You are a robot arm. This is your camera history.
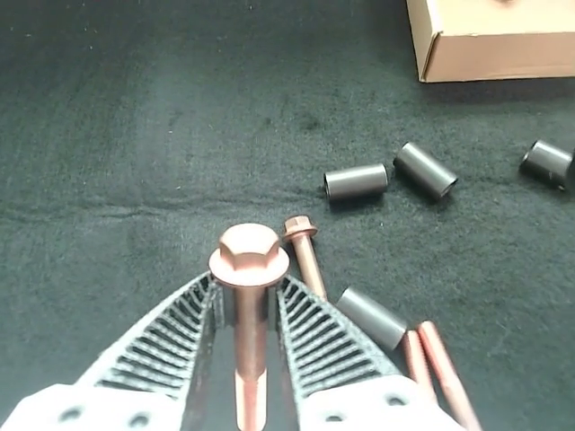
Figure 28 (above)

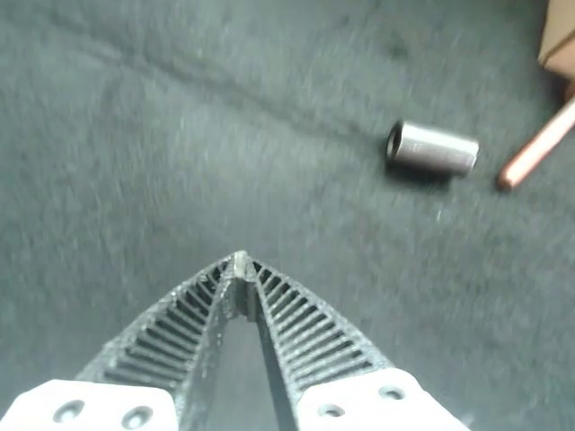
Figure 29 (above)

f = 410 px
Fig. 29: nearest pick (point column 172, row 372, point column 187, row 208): point column 172, row 372
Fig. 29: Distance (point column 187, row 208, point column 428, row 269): 11cm
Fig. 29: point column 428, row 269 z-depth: 18cm
